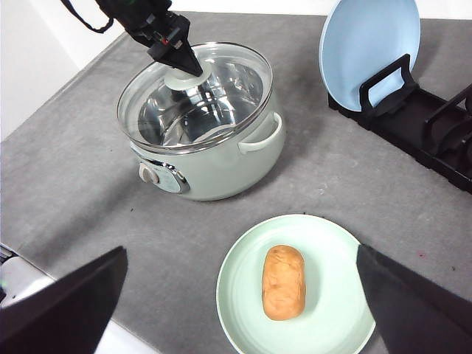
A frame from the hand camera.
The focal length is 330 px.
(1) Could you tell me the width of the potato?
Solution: roughly 51mm
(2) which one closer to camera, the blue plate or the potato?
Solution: the potato
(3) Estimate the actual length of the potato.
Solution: roughly 88mm
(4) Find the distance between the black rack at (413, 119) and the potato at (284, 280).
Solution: roughly 346mm
